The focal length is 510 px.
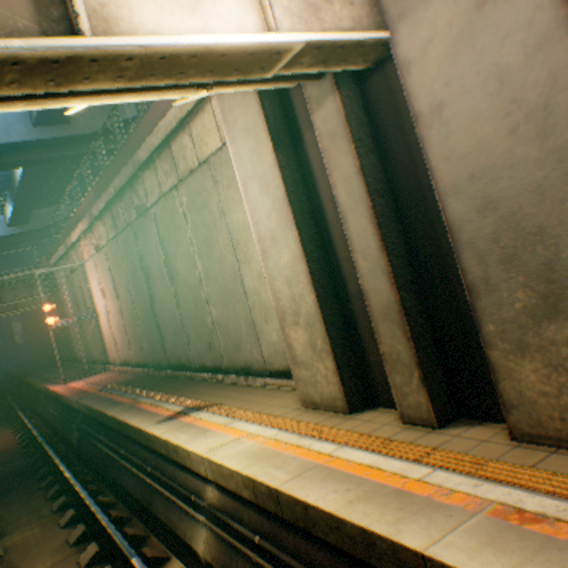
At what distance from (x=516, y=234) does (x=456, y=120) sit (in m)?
1.16

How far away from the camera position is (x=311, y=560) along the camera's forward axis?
525 cm

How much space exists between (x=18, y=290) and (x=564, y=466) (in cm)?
3182

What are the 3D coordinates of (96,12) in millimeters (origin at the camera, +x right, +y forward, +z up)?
(-1467, 3726, 2128)

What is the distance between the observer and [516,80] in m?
4.37

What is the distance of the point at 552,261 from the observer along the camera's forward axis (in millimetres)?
4555

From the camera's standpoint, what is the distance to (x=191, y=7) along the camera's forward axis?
165 inches

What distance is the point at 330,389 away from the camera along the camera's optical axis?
7.60m

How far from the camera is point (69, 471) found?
440 inches

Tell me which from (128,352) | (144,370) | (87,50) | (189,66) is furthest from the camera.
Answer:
(128,352)

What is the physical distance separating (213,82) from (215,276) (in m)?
6.74

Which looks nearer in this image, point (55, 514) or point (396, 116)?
point (396, 116)

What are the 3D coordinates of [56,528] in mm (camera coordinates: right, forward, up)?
(-4154, 9133, -4416)

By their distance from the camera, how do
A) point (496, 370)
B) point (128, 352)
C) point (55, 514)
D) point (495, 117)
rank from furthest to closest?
point (128, 352)
point (55, 514)
point (496, 370)
point (495, 117)

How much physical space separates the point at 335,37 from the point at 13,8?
9.32 ft

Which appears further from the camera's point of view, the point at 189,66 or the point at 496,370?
the point at 496,370

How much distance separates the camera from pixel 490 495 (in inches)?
175

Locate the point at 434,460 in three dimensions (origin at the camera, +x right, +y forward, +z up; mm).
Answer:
(1416, 5306, -1688)

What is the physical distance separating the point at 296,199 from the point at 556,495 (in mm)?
4584

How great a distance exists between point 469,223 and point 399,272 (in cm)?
120

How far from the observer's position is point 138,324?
17.5 metres

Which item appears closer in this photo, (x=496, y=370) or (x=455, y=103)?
(x=455, y=103)

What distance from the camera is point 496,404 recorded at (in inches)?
230
